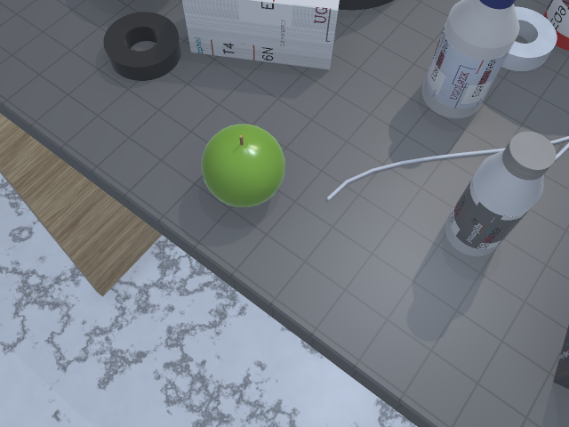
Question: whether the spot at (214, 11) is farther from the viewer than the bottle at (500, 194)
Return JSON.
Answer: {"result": true}

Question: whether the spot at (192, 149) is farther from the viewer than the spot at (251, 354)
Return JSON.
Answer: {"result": false}

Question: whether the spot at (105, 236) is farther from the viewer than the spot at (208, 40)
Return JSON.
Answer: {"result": true}

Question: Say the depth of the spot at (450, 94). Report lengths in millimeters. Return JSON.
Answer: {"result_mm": 501}

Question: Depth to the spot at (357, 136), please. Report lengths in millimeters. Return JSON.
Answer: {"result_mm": 514}

